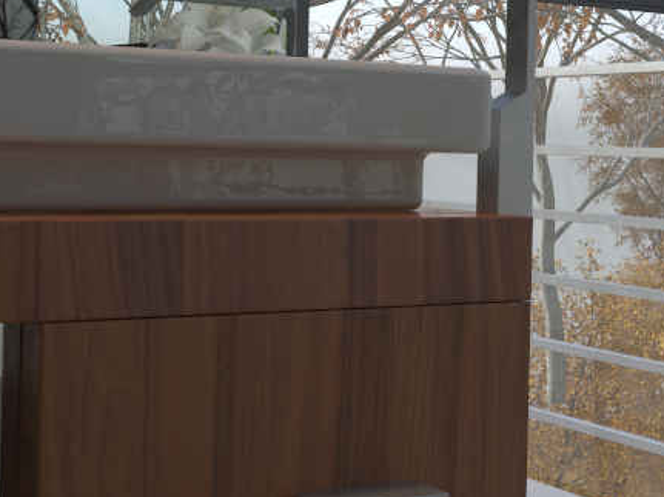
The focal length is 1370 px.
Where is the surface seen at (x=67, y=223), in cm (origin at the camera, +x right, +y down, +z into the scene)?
(-22, -2, 110)

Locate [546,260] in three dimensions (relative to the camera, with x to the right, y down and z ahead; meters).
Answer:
(4.92, 0.26, 31.90)

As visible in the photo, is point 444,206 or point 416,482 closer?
point 416,482

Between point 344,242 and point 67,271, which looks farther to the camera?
point 344,242

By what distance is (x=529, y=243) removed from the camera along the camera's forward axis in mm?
1364

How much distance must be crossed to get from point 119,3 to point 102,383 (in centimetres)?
63

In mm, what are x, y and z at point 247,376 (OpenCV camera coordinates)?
(-75, 111, 1206)

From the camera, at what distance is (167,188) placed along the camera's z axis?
1268mm

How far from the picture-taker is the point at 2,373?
3.73ft

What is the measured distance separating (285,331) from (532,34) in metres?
0.56

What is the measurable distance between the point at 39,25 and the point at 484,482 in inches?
28.1

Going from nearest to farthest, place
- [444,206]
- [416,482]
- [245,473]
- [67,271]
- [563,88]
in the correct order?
[67,271] < [245,473] < [416,482] < [563,88] < [444,206]

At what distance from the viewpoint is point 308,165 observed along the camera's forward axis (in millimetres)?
1349

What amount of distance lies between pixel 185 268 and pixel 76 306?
0.34 ft

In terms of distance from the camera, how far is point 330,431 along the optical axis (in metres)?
1.26

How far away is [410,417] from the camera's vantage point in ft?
4.27

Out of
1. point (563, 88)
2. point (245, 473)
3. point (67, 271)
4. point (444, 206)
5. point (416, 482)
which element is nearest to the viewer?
point (67, 271)

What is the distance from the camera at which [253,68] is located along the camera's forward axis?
4.11ft

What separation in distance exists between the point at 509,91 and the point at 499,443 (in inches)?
17.8

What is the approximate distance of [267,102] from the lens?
4.14 ft

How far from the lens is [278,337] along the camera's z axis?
4.00ft

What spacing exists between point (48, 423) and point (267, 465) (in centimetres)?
21
